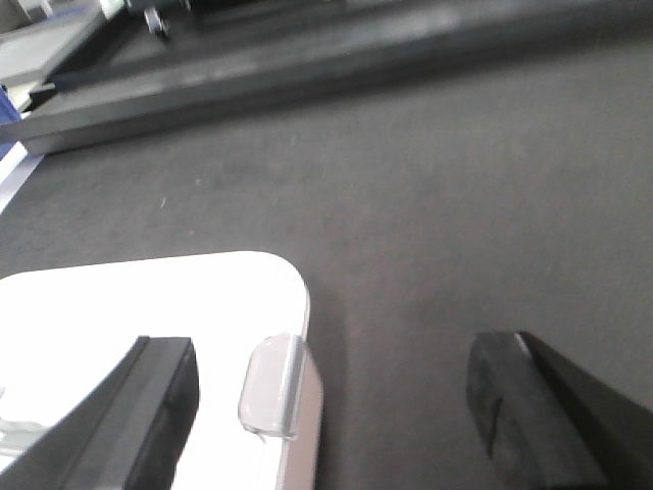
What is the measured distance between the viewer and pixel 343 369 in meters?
0.480

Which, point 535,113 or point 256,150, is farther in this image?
point 256,150

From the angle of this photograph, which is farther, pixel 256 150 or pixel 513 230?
pixel 256 150

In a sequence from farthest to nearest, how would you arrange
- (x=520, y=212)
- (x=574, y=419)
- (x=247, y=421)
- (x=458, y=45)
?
(x=458, y=45) → (x=520, y=212) → (x=247, y=421) → (x=574, y=419)

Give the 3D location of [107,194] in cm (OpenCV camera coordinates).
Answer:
(-36.6, -5.6, 86.0)

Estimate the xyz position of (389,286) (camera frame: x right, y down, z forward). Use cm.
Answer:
(7.0, 6.3, 54.1)

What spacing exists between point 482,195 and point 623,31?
0.391 m

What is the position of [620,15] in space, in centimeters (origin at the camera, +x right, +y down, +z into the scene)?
(43.1, -30.8, 73.8)

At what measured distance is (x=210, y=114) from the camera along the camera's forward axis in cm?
93.2

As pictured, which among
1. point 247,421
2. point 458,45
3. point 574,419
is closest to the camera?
point 574,419

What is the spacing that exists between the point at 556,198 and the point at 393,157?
22.5 centimetres

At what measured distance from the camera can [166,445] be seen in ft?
0.313

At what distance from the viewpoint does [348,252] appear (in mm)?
596

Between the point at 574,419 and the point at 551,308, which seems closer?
the point at 574,419

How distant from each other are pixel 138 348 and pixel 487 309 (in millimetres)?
431

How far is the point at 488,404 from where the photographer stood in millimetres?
103

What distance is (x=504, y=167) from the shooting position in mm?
628

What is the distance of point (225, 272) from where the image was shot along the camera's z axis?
411mm

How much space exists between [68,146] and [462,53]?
0.769 m

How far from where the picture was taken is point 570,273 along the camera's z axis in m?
0.496

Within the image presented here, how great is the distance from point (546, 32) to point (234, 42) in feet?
2.162

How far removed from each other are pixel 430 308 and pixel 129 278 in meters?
0.283

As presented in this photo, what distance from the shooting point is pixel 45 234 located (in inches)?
32.73
